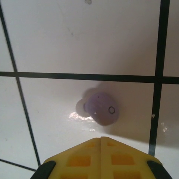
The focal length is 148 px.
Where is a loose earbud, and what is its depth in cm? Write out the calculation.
Pixel: (101, 108)
Opposite edges: (90, 96), (116, 121)
Size in pixels = sqrt((116 - 90)^2 + (121 - 96)^2) = 36 px
Actual size ≈ 2.1 cm
Distance = focal length * actual size / size in pixels = 148 * 2.1 / 36 = 8.6 cm
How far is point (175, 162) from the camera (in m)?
0.093
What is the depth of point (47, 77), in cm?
10.2
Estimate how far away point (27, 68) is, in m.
0.106
